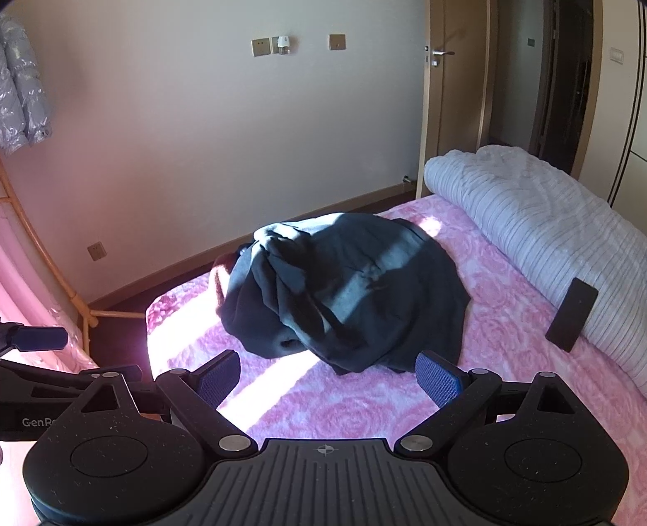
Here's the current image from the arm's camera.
Where along the depth axis is the spot at pixel (287, 204), counting from the camera (inches)? Reply in plain English. -> The camera sees the spot at pixel (287, 204) at a depth of 66.6 inches.
Tell me: the spot at pixel (143, 74) or the spot at pixel (439, 284), which is nearer the camera? Reply in plain English. -> In this photo, of the spot at pixel (143, 74) and the spot at pixel (439, 284), the one closer to the camera is the spot at pixel (439, 284).
depth from camera for the spot at pixel (404, 291)
Use inches. Reply in plain English. -> The estimated depth of the spot at pixel (404, 291) from the camera is 24.9 inches.
From this vantage point, how far off is the spot at pixel (186, 66) (inches)? Reply in plain English. -> Looking through the camera, the spot at pixel (186, 66) is about 40.2 inches away.
How far from the camera would you say the spot at pixel (299, 32) is (inches)? Reply in plain English. -> Measured from the camera, the spot at pixel (299, 32) is 45.3 inches away.
